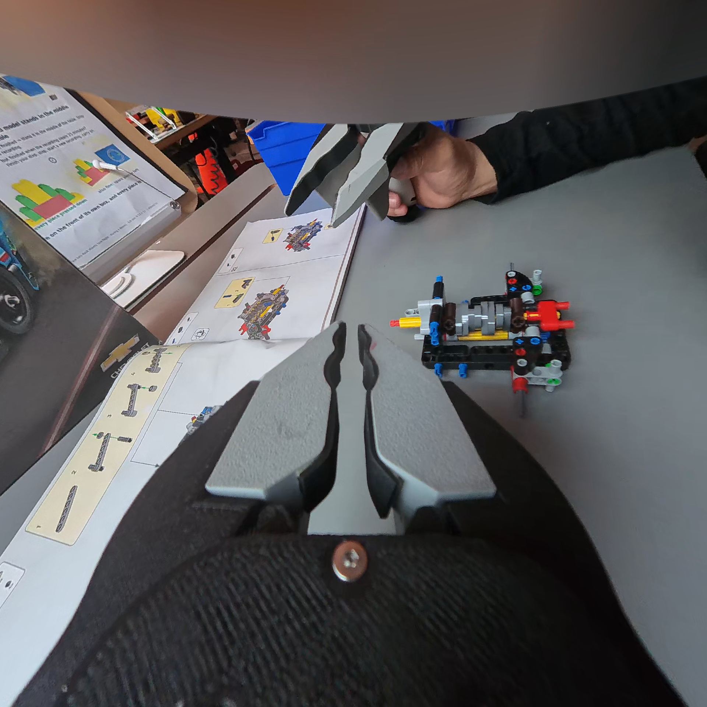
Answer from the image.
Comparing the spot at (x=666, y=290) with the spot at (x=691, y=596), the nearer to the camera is the spot at (x=691, y=596).
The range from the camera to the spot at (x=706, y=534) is 0.12 metres.
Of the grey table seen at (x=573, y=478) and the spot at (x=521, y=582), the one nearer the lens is the spot at (x=521, y=582).
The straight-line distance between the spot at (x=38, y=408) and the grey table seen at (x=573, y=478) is 0.40 metres.
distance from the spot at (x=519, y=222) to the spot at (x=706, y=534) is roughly 0.27 metres
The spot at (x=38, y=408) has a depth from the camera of 0.26 metres.
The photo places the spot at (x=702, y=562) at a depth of 0.12 metres.
